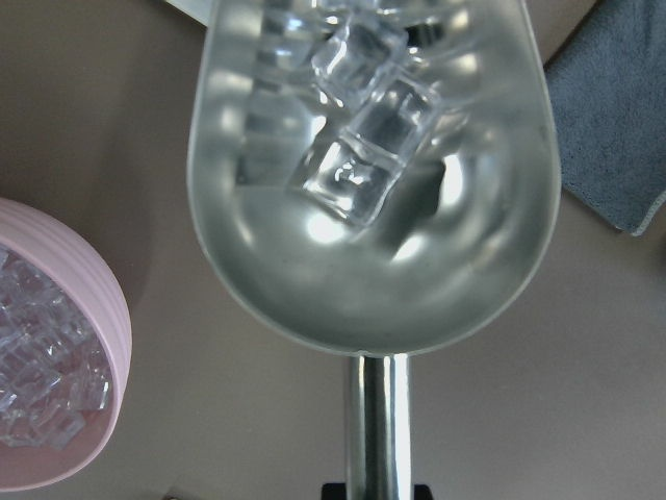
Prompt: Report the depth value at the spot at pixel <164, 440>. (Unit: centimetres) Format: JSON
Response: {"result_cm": 42}

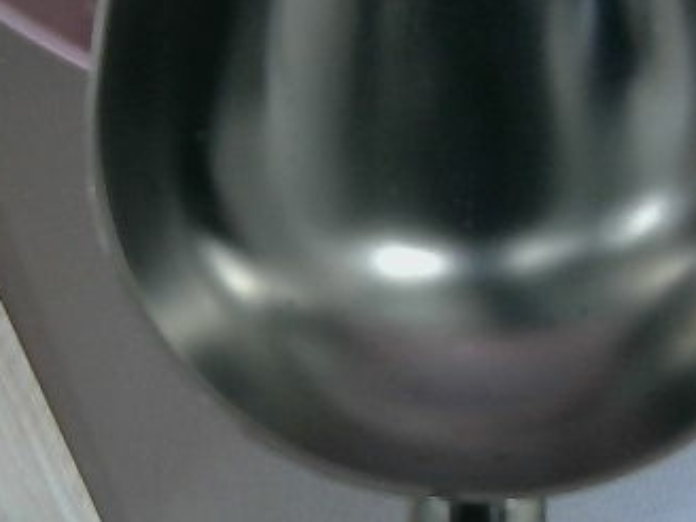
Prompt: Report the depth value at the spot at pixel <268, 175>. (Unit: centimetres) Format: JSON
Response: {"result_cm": 11}

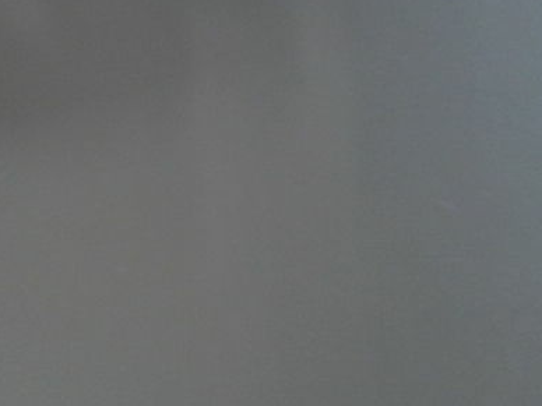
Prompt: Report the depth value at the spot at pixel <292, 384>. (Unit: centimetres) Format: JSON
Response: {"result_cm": 27}

